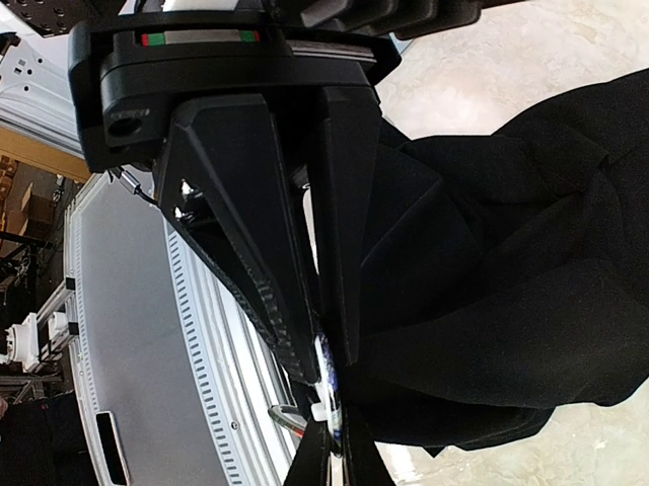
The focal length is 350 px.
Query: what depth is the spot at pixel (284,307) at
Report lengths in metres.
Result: About 0.085 m.
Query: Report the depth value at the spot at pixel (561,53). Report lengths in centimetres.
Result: About 29.3 cm.
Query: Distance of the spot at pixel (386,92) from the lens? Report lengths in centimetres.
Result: About 38.7 cm.
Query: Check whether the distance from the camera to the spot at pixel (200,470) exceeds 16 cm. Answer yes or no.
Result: Yes.
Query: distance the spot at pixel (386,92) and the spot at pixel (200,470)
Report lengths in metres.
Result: About 0.563 m.
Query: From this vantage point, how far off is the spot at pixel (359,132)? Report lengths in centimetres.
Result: About 8.8 cm.
